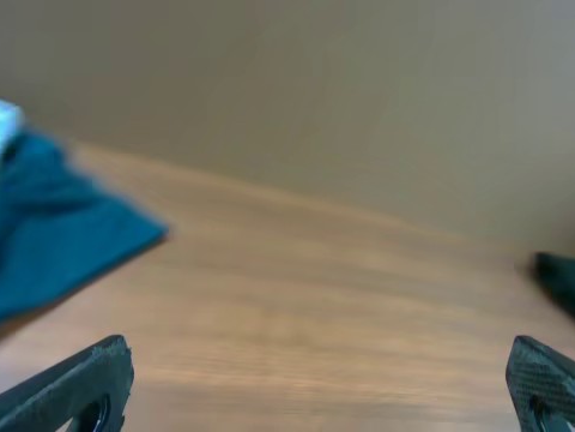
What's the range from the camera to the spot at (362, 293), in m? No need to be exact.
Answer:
0.45 m
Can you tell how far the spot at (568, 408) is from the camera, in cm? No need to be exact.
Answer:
7 cm
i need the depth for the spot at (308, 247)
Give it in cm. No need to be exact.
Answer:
51 cm
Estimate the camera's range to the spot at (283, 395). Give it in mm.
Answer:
304 mm
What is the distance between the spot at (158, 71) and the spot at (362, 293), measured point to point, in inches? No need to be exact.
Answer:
16 in
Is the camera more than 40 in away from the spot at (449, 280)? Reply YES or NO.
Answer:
NO
